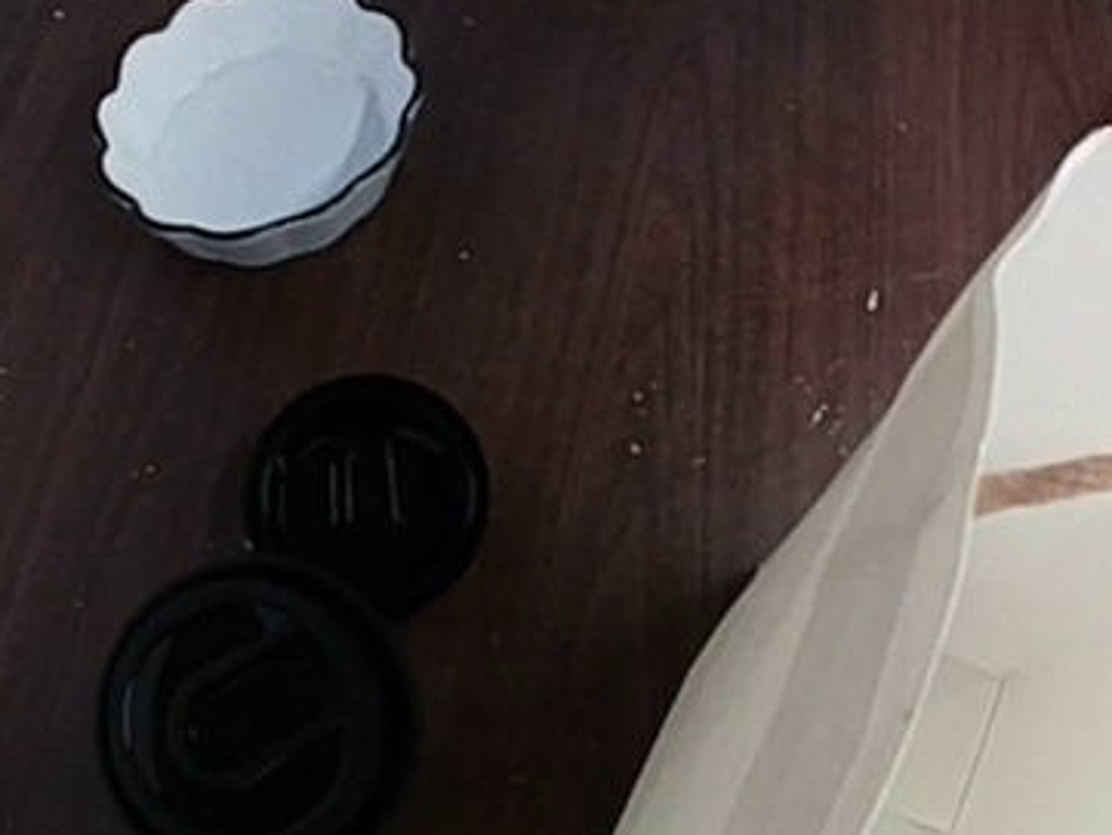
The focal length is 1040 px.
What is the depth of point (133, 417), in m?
0.378
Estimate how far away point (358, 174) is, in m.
0.413
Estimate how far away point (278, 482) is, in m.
0.361
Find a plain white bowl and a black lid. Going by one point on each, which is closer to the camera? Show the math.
Plain white bowl: pixel (251, 118), depth: about 42.0 cm
Black lid: pixel (368, 472), depth: about 37.4 cm
Depths: 37.4 < 42.0
Closer: black lid
